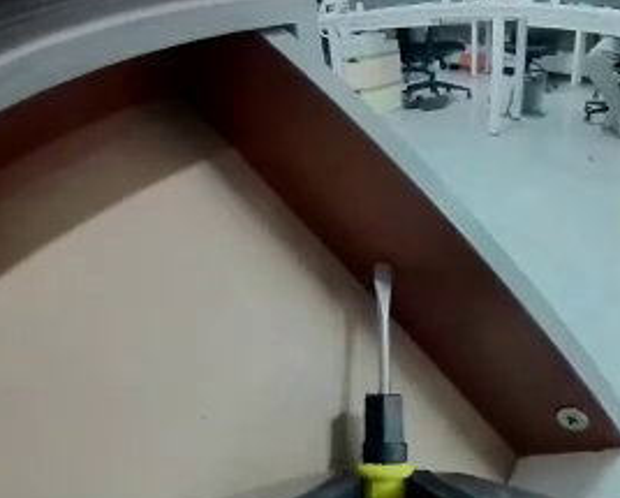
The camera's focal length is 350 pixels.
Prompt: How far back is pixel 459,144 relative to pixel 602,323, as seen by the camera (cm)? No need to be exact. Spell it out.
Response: One hundred twenty-five centimetres

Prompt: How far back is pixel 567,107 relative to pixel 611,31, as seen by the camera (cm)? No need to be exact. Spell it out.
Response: One hundred twenty-five centimetres

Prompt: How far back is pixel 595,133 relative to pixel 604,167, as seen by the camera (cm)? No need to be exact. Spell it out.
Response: Forty-three centimetres

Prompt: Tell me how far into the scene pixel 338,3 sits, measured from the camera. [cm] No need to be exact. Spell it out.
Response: Two hundred forty-one centimetres

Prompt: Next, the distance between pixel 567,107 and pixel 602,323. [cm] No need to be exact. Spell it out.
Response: Two hundred sixty-eight centimetres

